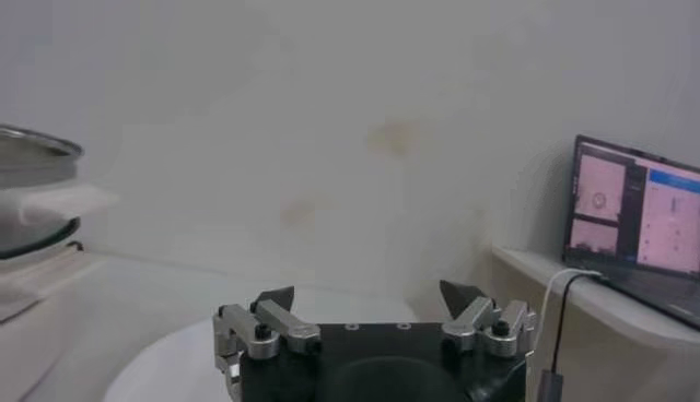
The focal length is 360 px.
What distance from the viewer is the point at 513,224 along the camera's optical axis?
0.763 meters

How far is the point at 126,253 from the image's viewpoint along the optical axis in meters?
0.659

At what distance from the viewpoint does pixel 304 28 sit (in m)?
0.630

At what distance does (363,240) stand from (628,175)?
1.842ft

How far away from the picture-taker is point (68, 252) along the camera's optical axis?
327 mm

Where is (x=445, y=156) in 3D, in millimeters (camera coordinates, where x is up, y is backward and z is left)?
(100, -711, -183)

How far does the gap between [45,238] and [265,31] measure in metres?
0.473

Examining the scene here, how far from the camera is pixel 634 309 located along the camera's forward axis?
48.6cm

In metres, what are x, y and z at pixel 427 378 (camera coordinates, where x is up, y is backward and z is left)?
(-0.062, -0.130, -0.027)

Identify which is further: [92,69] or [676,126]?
[676,126]

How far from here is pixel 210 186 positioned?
2.167 feet

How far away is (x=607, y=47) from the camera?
71.5 cm

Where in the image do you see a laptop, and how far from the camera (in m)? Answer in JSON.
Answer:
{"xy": [637, 214], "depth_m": 0.733}

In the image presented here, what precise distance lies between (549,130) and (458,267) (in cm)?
33.6

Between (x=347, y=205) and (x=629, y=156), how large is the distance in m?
0.593

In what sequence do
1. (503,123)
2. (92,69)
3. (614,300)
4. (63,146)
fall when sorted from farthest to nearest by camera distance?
(503,123) → (92,69) → (614,300) → (63,146)

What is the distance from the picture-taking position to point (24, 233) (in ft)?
0.914

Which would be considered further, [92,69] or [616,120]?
[616,120]
